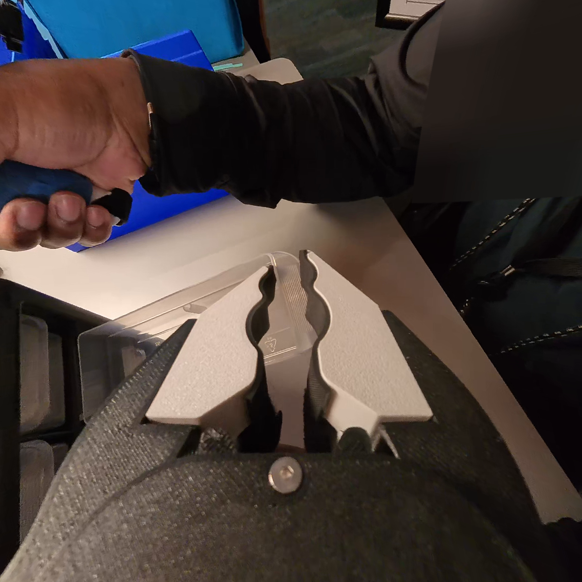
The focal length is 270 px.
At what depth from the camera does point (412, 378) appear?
73 millimetres

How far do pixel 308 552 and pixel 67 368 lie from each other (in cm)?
18.0

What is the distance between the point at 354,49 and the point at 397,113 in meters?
2.15

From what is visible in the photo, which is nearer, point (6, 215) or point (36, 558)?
point (36, 558)

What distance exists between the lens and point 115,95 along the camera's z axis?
0.523ft

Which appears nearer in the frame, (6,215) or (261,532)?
(261,532)

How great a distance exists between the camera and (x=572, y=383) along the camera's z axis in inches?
12.30

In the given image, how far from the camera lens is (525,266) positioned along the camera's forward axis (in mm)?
311

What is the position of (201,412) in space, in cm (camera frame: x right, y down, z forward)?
(-2.2, 2.9, 6.4)

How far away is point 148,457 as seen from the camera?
56mm

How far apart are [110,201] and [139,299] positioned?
18.2 centimetres

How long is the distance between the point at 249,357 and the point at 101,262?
0.39m

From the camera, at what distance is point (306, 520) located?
0.147 feet

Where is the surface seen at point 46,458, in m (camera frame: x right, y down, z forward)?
(-0.112, 0.076, 0.121)

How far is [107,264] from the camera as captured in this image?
36.8 centimetres

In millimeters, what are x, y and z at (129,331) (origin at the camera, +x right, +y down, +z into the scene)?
(-113, 28, 186)

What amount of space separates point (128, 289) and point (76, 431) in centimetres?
23.7

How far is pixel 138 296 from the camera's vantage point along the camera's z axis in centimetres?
34.8

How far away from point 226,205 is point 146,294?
0.16 meters

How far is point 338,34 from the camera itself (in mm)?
1916
